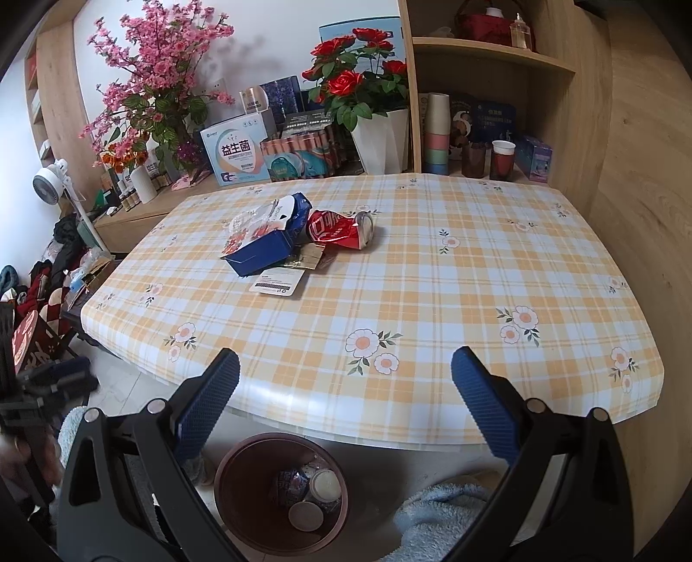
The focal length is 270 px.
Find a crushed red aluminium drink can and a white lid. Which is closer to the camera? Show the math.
Crushed red aluminium drink can: pixel (328, 227), depth ≈ 42.7 cm
White lid: pixel (325, 488), depth ≈ 50.2 cm
Depths: 42.7 < 50.2
Closer: crushed red aluminium drink can
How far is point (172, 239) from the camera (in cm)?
58.4
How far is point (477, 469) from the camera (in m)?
0.502
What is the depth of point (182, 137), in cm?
92.2
